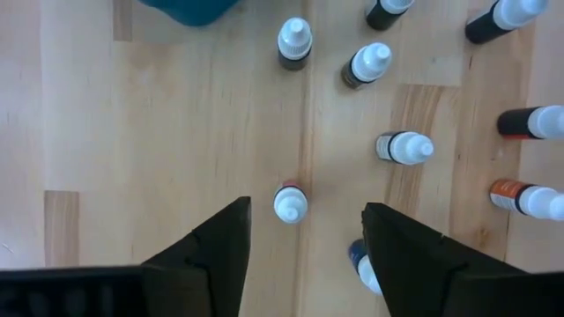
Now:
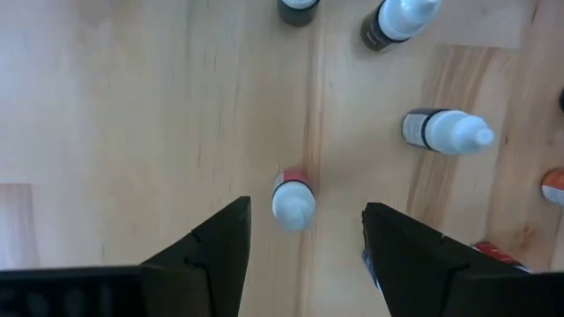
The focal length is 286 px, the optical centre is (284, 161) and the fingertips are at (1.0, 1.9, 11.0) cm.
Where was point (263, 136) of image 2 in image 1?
[267, 154]
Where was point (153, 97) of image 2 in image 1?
[181, 124]
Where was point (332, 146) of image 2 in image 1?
[322, 160]
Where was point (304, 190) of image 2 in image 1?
[299, 192]
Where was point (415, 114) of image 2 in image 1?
[385, 136]
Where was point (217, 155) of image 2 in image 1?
[229, 169]
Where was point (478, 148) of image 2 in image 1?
[425, 158]
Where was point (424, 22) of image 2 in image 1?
[382, 70]
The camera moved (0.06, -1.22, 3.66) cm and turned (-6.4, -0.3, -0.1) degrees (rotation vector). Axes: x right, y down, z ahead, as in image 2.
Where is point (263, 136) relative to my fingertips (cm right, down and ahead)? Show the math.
Match in image 1: (267, 154)
Lens distortion: small
Without the rotation = (267, 154) rotated by (6.4, 0.3, 0.1) degrees = (268, 122)
Parallax in y = 122 - 136 = -14 px
Pixels from centre = 122 - 161 = -39 px
Depth = (focal length * move down - pixels from centre * move ahead) / parallax = (286 * (-1.22) - (-39) * 3.66) / (-14) = (-348.92 - (-142.74)) / (-14) = -206.18 / (-14) = 14.7 cm
Right of the camera = (x - centre x) * depth / focal length = (263 - 284) * 14.7 / 286 = -1.1 cm
Down from the camera = (y - centre y) * depth / focal length = (136 - 161) * 14.7 / 286 = -1.3 cm
From the fingertips = (right, down, depth) - fingertips = (-1.1, -1.3, 14.7) - (1.0, 1.9, 11.0) = (-2.1, -3.2, 3.7) cm
Is that point where the fingertips would close? no
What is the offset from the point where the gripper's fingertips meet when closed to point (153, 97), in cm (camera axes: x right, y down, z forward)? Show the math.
Match in image 1: (181, 124)
Lens distortion: small
Without the rotation = (181, 124) rotated by (6.4, 0.3, 0.1) degrees = (181, 91)
Parallax in x = 181 - 153 = 28 px
Pixels from centre = 181 - 284 = -103 px
Depth = (focal length * move right - pixels from centre * move ahead) / parallax = (286 * 0.06 - (-103) * 3.66) / 28 = (17.16 - (-376.98)) / 28 = 394.14 / 28 = 14.1 cm
Right of the camera = (x - centre x) * depth / focal length = (153 - 284) * 14.1 / 286 = -6.5 cm
Down from the camera = (y - centre y) * depth / focal length = (97 - 161) * 14.1 / 286 = -3.2 cm
From the fingertips = (right, down, depth) - fingertips = (-6.5, -3.2, 14.1) - (1.0, 1.9, 11.0) = (-7.5, -5.1, 3.1) cm
Is that point where the fingertips would close? no
